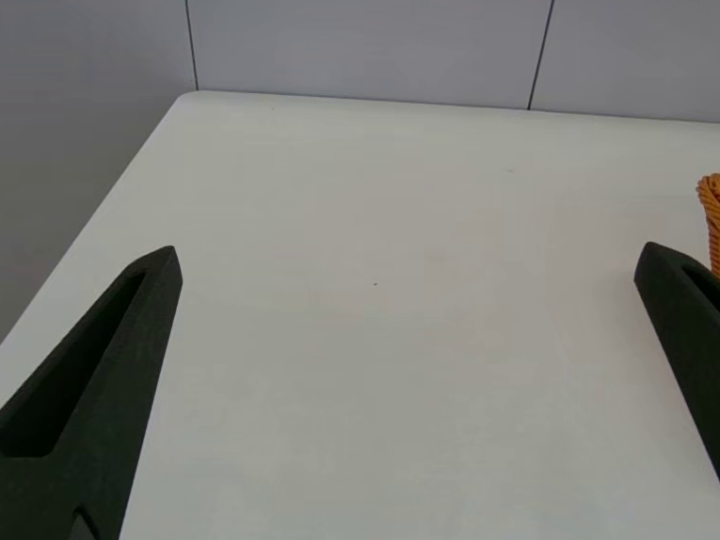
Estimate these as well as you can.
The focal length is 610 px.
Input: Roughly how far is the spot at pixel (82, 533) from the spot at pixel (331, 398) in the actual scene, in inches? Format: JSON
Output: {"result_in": 11.7}
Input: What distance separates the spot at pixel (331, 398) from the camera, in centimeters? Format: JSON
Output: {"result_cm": 36.9}
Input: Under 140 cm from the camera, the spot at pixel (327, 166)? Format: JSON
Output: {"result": true}
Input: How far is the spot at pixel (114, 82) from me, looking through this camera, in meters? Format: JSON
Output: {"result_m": 0.733}
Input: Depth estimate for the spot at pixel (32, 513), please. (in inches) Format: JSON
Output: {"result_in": 2.6}
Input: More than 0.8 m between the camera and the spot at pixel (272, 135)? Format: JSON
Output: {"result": false}
